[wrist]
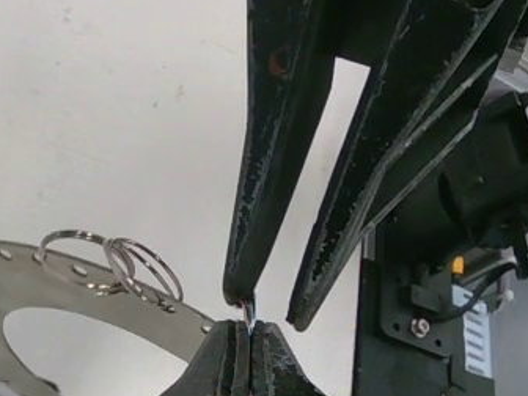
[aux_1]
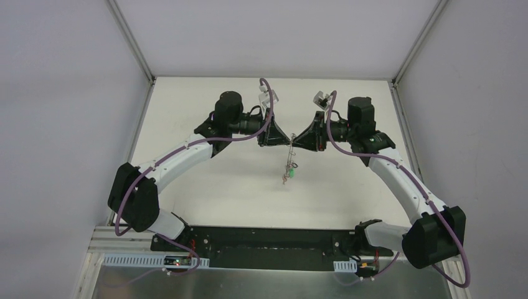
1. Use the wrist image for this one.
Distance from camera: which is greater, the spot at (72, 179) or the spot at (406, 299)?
The spot at (406, 299).
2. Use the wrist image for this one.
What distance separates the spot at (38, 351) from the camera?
Maybe 37.0 centimeters.
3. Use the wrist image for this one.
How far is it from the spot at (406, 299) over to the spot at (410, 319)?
About 1.6 centimeters.
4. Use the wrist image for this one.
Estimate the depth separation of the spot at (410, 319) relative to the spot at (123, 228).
Approximately 7.5 centimeters.
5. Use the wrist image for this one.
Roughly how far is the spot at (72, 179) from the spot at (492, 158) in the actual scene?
Roughly 27.4 centimeters in a straight line.
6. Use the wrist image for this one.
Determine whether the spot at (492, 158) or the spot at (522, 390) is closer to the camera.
It looks like the spot at (492, 158) is nearer.
